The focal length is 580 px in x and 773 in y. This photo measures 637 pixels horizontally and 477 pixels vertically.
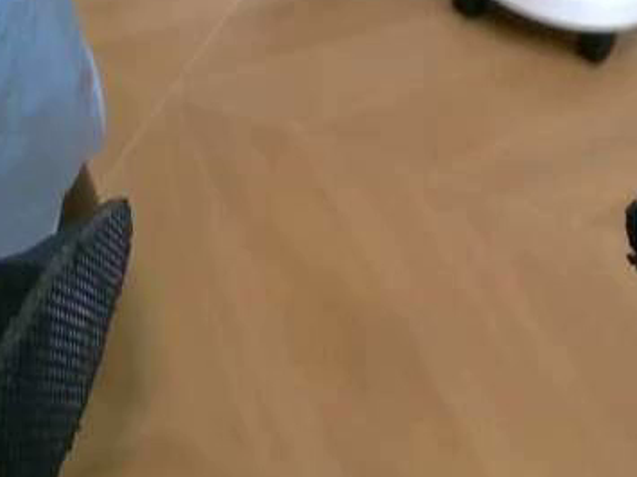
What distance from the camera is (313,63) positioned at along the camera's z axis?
0.957m

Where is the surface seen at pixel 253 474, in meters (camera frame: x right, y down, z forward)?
(-0.062, 0.169, 0.564)

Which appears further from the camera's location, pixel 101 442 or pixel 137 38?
pixel 137 38

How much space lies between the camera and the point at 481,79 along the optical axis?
962mm

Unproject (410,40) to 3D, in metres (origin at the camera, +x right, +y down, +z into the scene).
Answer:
(0.162, -0.263, 1.015)

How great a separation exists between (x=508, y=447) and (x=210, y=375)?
31.2 cm

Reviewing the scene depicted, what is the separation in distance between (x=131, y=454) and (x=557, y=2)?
2.664 feet

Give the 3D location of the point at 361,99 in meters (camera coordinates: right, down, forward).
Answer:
(0.069, -0.165, 0.910)

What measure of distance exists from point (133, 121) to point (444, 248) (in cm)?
46.3

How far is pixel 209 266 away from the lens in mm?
703

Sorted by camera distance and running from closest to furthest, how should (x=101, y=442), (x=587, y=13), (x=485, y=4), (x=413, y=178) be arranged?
(x=101, y=442) < (x=413, y=178) < (x=587, y=13) < (x=485, y=4)

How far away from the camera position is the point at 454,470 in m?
0.579

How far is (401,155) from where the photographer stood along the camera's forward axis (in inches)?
33.11

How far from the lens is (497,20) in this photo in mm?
1072

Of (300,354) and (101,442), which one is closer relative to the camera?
(101,442)

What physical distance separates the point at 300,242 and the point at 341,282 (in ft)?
0.226

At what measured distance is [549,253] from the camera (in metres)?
0.749

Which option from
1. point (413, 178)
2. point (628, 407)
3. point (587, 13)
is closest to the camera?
point (628, 407)

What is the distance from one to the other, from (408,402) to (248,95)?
0.453 metres

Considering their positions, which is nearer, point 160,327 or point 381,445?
point 381,445

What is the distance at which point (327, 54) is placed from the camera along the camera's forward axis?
974mm

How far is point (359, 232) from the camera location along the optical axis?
74.9 centimetres

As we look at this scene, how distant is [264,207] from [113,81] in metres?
0.311
